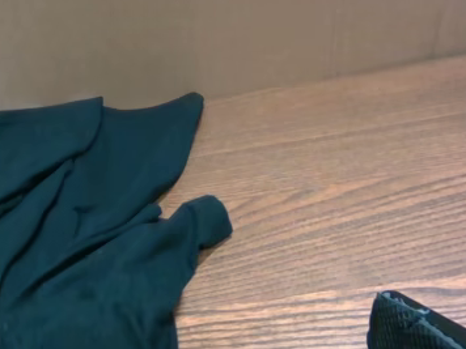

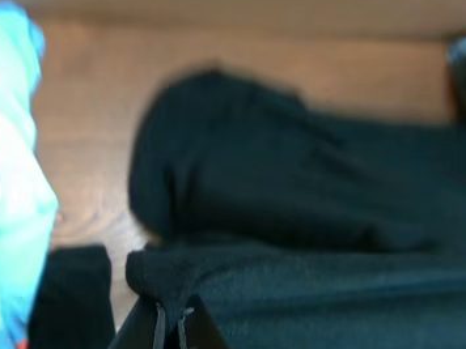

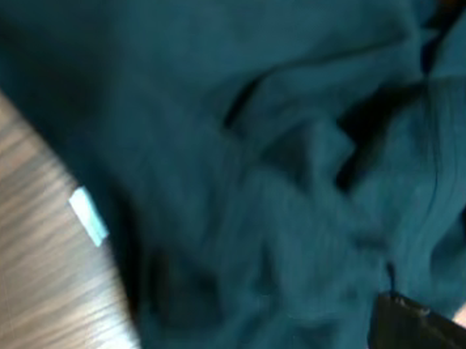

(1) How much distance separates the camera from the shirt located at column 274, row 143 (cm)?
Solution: roughly 18.8 centimeters
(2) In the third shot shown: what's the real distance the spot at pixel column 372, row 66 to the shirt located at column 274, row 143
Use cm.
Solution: roughly 5.9 centimeters
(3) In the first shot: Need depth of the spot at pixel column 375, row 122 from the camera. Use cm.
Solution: roughly 49.5 centimeters
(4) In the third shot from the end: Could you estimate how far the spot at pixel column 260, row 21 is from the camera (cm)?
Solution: roughly 55.8 centimeters
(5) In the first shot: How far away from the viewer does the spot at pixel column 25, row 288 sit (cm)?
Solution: roughly 26.9 centimeters
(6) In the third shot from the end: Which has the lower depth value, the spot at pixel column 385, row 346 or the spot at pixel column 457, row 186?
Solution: the spot at pixel column 385, row 346
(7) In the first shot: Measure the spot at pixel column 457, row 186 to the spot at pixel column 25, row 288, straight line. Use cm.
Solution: roughly 35.3 centimeters
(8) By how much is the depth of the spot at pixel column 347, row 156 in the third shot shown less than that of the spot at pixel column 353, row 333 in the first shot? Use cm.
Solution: 8.8 centimeters
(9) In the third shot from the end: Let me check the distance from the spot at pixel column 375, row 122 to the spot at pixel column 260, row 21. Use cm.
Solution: roughly 19.6 centimeters
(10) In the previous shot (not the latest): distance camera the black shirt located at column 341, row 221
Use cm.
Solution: roughly 47.5 centimeters
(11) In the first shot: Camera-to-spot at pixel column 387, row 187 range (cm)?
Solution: roughly 39.7 centimeters
